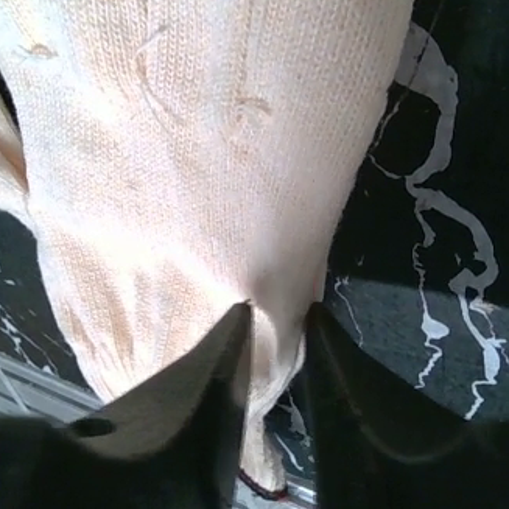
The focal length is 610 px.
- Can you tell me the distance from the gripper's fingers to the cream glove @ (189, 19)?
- 0.071 m
